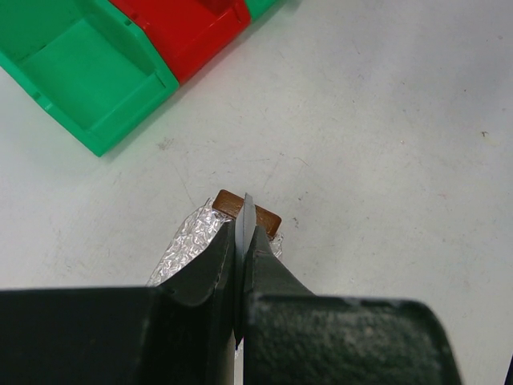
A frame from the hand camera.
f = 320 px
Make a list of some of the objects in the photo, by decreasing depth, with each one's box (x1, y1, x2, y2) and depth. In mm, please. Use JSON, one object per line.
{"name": "red plastic bin", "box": [110, 0, 251, 84], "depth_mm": 395}
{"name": "green plastic bin", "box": [0, 0, 179, 156], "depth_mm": 376}
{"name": "aluminum foil", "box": [147, 198, 284, 286], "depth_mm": 337}
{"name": "brown chocolate bar", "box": [212, 190, 281, 239], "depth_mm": 269}

